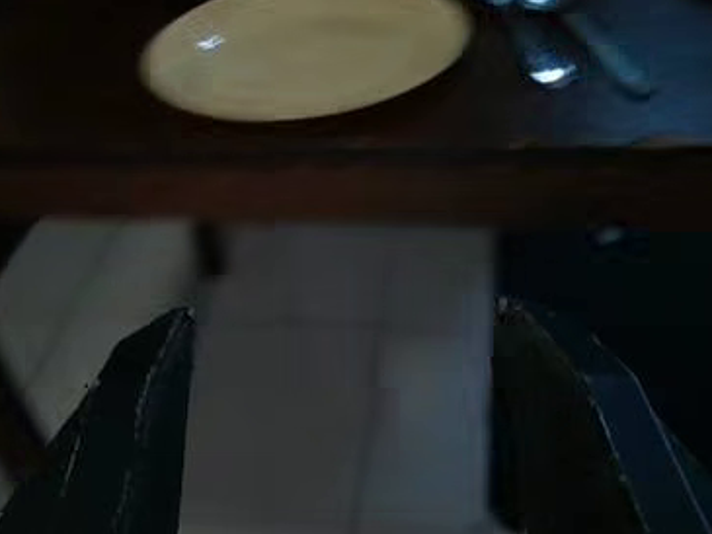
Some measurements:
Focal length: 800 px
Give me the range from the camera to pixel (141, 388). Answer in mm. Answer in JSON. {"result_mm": 86}
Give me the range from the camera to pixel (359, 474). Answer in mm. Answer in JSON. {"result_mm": 1009}
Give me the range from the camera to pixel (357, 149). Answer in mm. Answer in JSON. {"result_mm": 417}
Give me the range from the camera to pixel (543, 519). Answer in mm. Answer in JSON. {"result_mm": 92}
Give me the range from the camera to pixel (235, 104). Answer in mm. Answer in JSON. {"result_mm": 456}
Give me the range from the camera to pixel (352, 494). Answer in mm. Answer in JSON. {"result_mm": 987}
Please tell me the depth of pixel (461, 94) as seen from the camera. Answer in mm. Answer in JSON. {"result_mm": 446}
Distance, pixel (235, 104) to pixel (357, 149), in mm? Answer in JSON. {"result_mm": 87}
